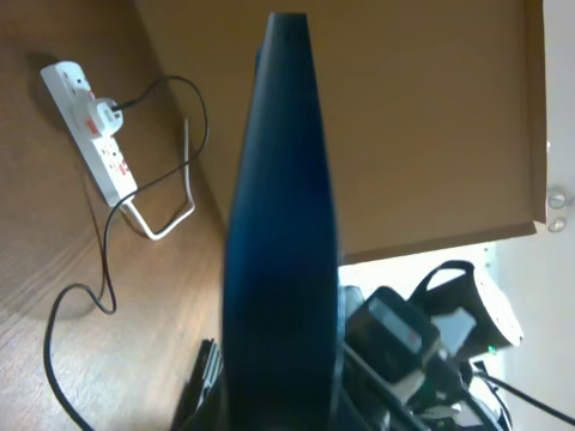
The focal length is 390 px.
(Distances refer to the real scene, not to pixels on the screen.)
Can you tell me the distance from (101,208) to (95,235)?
44 millimetres

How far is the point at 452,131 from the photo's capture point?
2.884 feet

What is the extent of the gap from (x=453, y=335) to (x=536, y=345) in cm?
355.0

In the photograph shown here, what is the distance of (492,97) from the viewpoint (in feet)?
2.739

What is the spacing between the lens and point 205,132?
0.955 metres

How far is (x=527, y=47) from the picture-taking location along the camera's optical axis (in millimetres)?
777

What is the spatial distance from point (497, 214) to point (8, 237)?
38.76 inches

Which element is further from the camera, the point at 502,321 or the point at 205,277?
the point at 205,277

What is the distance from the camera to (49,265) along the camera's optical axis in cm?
44.5

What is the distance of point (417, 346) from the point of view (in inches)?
7.55

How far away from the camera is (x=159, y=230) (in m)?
0.710

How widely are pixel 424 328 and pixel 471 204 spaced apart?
855 millimetres

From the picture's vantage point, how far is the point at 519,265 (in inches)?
110.60

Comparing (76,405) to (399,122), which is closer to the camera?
(76,405)

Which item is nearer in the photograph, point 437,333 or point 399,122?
point 437,333

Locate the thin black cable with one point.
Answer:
(106,258)

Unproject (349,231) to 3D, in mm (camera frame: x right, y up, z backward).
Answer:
(164, -43, -1034)

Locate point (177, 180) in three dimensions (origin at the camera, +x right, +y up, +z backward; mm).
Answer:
(-235, 76, -836)
